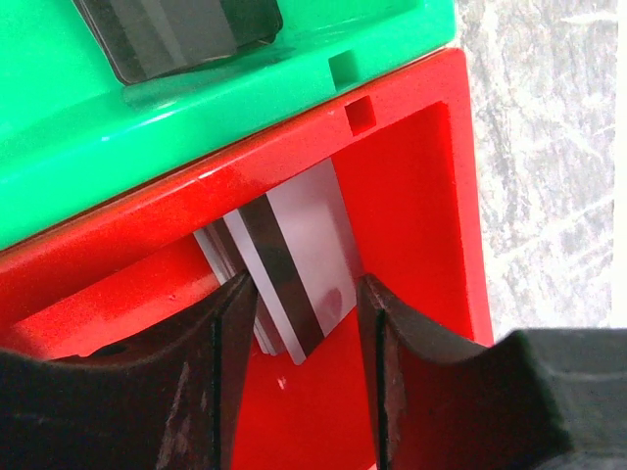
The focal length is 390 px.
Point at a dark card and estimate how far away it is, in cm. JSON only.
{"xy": [177, 28], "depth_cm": 11.4}
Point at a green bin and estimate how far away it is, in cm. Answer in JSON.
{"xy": [244, 108], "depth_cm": 7.1}
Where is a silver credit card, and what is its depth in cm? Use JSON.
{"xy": [304, 251], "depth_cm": 15.6}
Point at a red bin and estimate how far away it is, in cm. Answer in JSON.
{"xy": [411, 197], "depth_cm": 12.6}
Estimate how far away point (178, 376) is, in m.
0.062
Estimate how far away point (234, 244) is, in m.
0.144
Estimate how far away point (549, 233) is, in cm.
29.8
